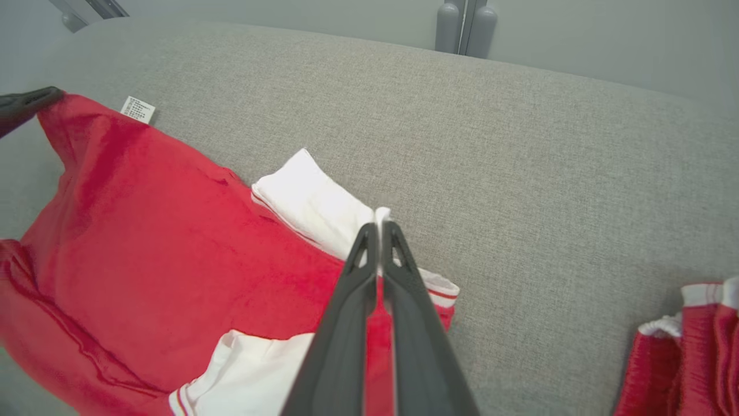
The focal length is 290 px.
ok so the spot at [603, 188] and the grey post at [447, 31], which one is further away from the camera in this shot The grey post at [447, 31]
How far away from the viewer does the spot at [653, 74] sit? 18 in
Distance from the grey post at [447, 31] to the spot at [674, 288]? 21 in
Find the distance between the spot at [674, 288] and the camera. 8 in
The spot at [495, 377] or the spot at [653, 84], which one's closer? The spot at [495, 377]
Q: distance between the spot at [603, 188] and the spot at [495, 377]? 7 in
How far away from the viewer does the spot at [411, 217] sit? 9 in
